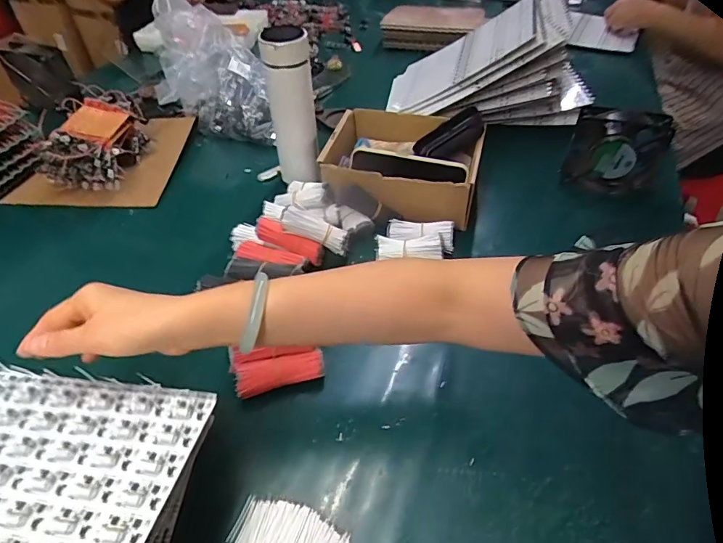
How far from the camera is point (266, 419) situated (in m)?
0.48

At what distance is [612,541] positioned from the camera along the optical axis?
380mm

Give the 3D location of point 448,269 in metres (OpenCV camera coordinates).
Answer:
(0.072, -0.002, 0.380)

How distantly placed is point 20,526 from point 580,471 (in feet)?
1.42

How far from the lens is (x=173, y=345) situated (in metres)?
0.36

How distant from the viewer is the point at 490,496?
41.0 centimetres

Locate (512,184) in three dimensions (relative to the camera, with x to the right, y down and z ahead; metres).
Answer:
(0.241, -0.139, 0.731)

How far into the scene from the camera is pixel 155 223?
27.96 inches

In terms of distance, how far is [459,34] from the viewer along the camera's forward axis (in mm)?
1023

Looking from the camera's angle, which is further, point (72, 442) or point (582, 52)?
point (582, 52)

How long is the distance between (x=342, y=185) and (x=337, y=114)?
27.8 cm

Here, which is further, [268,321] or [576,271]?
[268,321]

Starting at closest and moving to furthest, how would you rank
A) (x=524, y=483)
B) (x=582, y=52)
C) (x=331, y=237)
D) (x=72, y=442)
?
(x=72, y=442)
(x=524, y=483)
(x=331, y=237)
(x=582, y=52)

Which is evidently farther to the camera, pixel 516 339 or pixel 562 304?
pixel 516 339

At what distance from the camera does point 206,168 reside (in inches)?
31.15

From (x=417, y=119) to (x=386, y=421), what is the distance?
46.4 centimetres

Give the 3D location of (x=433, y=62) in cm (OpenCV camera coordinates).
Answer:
(14.6, -42.3, 92.8)

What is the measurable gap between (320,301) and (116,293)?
0.16m

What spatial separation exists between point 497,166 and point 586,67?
0.41 m

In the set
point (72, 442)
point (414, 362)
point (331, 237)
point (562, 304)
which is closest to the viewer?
point (562, 304)

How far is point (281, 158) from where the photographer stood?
0.74m

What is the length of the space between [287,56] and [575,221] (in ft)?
1.60

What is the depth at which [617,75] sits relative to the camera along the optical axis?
3.255 ft
